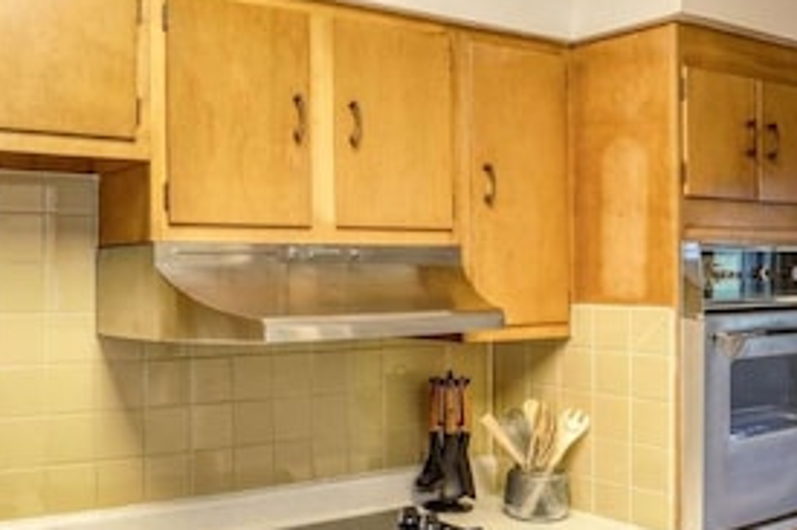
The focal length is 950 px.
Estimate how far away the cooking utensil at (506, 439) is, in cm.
254.5
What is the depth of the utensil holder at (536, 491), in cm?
244.3
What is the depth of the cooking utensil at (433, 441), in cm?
256.1
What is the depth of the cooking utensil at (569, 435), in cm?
246.9
